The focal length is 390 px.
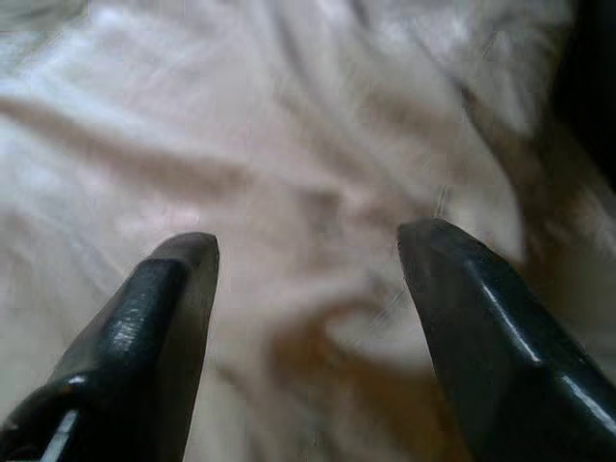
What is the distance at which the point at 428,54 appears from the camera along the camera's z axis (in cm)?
17.6

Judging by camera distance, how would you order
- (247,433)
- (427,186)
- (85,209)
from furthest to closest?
(85,209) → (427,186) → (247,433)

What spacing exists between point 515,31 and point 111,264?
20.5 centimetres

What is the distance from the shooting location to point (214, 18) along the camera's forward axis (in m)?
0.21

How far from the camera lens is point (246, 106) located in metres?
0.17

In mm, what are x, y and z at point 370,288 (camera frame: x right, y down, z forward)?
(21, 20, 126)

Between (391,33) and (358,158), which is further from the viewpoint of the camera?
(391,33)

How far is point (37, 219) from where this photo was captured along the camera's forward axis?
0.17 meters

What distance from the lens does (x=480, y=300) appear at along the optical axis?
6.4 cm

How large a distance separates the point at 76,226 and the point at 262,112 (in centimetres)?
9.4

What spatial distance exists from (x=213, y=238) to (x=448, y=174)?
0.305ft

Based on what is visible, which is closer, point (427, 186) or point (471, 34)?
point (427, 186)

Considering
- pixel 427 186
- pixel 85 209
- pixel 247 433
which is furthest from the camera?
pixel 85 209

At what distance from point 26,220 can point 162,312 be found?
150mm

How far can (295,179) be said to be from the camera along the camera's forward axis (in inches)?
5.91

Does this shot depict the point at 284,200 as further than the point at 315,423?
Yes

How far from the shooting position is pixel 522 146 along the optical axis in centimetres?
15.6

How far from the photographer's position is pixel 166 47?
0.655 ft

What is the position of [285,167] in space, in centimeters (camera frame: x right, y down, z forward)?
(-0.8, -2.3, 15.4)

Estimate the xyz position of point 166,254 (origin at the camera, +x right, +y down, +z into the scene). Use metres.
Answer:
(-0.028, 0.006, 0.077)

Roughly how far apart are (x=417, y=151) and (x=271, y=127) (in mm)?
62

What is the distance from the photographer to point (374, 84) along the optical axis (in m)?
0.17

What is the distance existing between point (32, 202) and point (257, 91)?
11.4 cm
